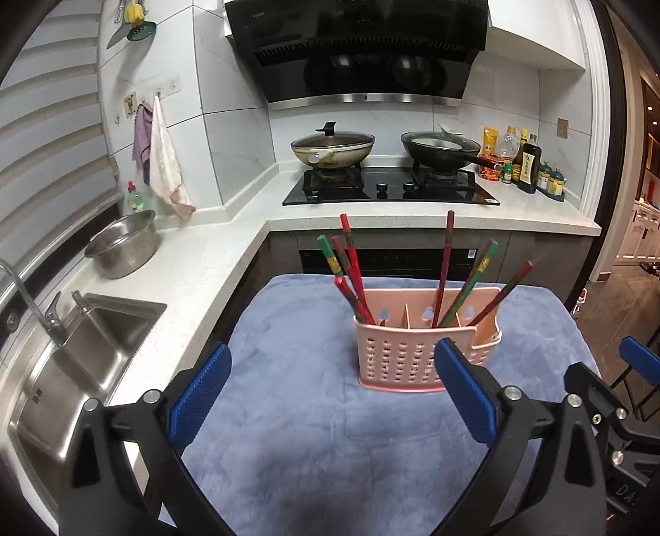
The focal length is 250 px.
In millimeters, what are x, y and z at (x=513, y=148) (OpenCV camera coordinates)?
(890, -581, 893)

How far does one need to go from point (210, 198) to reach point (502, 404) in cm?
83.2

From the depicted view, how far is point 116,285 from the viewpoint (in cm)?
53.0

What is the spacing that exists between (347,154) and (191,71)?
585 mm

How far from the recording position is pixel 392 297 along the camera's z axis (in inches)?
12.06

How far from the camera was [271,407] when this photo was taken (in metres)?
0.323

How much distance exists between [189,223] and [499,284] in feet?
3.036

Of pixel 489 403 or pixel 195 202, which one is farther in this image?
pixel 195 202

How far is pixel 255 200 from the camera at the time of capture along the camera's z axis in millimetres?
891

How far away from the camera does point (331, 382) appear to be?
0.355 meters

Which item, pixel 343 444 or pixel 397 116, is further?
pixel 397 116

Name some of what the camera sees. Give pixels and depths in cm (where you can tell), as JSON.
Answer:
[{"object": "steel colander bowl", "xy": [124, 248], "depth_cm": 51.8}, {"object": "steel sink", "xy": [83, 351]}, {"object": "black hob", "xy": [388, 186], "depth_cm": 87.7}, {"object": "pink perforated utensil holder", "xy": [396, 359], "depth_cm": 28.4}, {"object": "blue cloth", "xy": [309, 433], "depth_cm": 28.6}]

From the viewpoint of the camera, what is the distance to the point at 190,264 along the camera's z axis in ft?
1.881

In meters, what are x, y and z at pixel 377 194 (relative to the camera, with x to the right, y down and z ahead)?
(0.156, -0.246, 0.817)

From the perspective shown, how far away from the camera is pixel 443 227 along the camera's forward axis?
2.265 ft

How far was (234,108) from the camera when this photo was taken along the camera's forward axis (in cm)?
72.8

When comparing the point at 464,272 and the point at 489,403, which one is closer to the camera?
the point at 489,403

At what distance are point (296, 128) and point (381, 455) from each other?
125.6 cm
